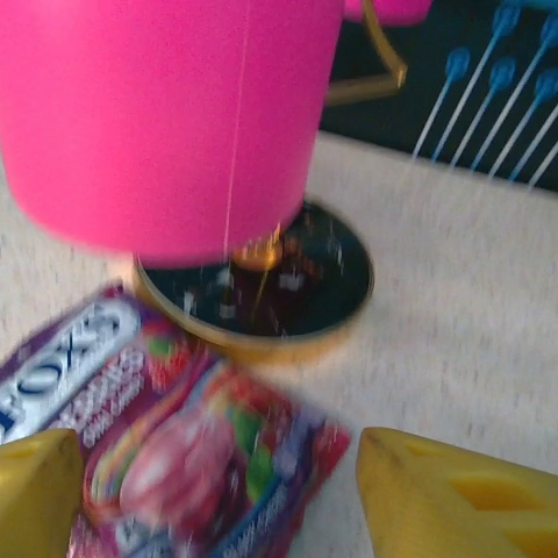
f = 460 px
Counting only the direction the gripper points, the purple snack packet is ahead of the jaw tips by 65 millimeters.
For the jaws to reach the pink goblet, they need to travel 12 millimeters to the left, 63 millimeters up and 15 millimeters forward.
The horizontal and vertical correction to target the purple snack packet is 16 millimeters to the left and 70 millimeters down.
